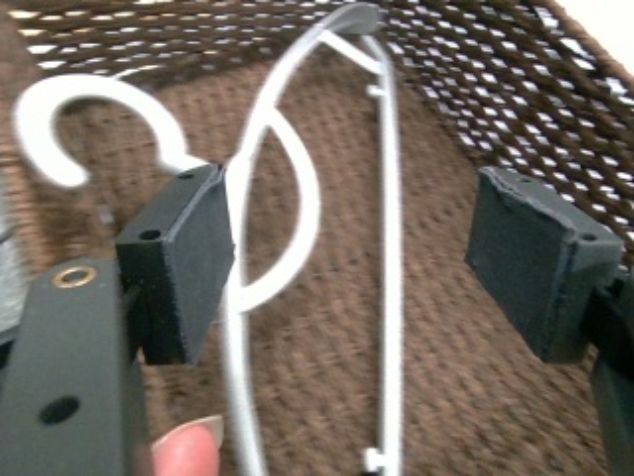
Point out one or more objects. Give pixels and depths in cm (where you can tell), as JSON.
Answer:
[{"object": "white hanger", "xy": [304, 199]}, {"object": "brown woven wicker basket", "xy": [541, 110], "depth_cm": 24.8}]

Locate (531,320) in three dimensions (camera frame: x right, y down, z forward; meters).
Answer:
(0.045, 0.017, 0.089)

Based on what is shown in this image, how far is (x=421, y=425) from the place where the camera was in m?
0.222

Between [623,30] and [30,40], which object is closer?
[30,40]

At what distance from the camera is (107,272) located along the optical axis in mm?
77

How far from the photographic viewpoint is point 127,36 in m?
0.278

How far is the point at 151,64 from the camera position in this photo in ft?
0.983

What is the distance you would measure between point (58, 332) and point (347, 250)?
8.22 inches

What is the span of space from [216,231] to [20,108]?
0.128m

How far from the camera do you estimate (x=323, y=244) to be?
26.4cm

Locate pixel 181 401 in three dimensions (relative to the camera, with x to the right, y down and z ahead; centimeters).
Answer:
(-6.6, 8.0, 21.1)

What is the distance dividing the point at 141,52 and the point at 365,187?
0.176 meters

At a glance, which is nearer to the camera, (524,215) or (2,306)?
(524,215)

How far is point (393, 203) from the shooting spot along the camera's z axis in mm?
286

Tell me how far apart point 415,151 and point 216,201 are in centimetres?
23.7

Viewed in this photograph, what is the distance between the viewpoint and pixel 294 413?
21.7 centimetres

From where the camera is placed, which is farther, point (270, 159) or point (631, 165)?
point (270, 159)

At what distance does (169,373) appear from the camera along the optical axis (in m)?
0.216
